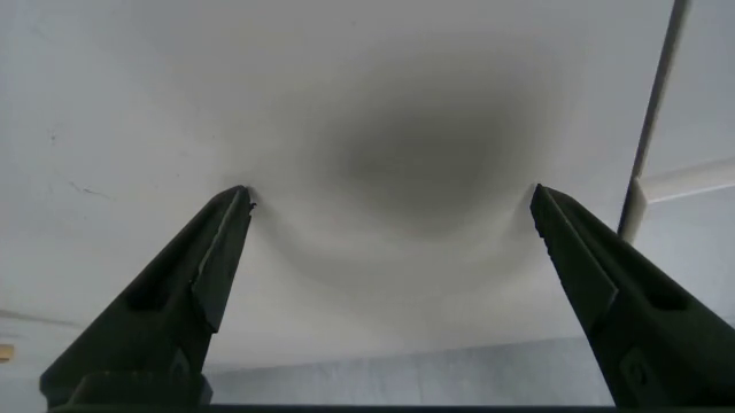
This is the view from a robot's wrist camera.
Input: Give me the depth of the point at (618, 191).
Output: 0.140 m.
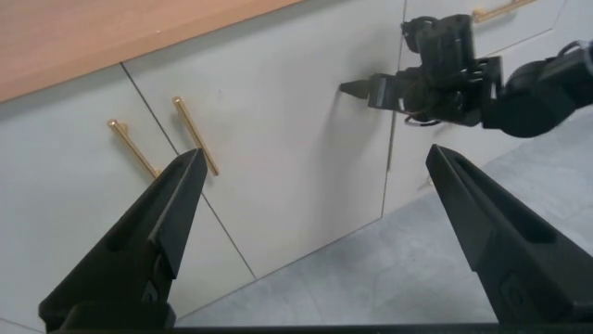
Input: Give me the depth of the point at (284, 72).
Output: 0.448 m.
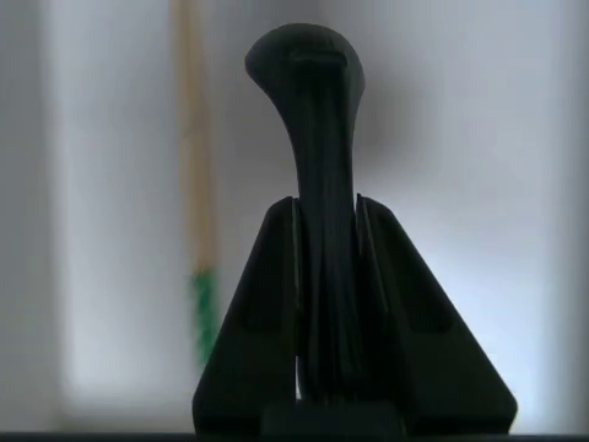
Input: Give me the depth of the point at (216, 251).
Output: 0.263 m.
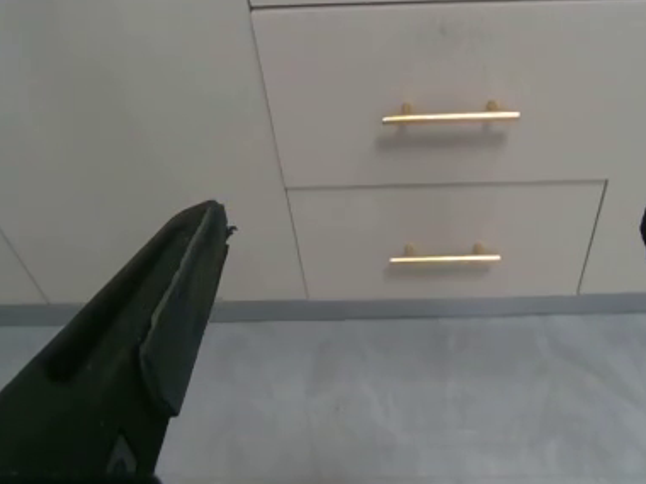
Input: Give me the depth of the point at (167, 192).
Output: 0.780 m.
